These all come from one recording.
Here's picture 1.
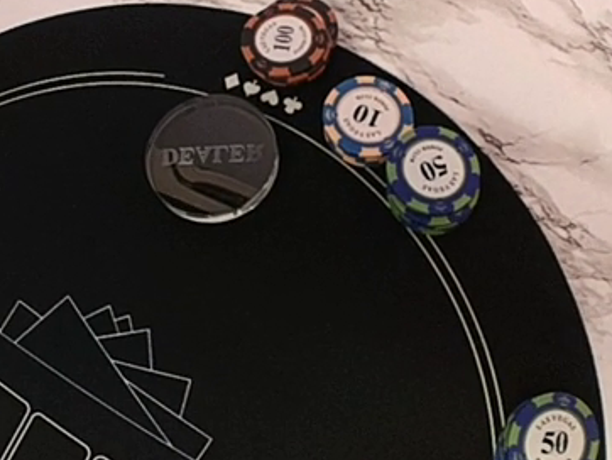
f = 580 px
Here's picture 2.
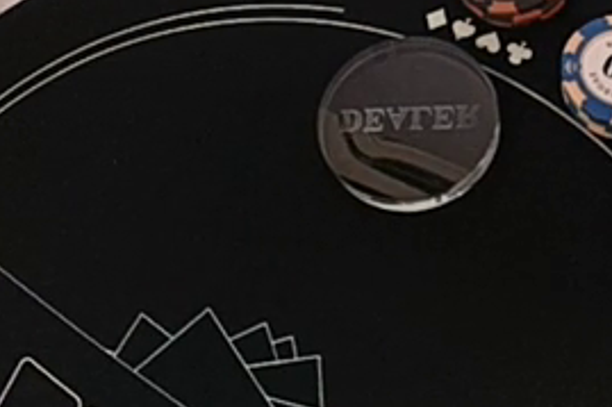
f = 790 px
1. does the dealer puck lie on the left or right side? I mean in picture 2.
Right.
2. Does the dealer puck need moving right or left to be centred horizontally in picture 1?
Right.
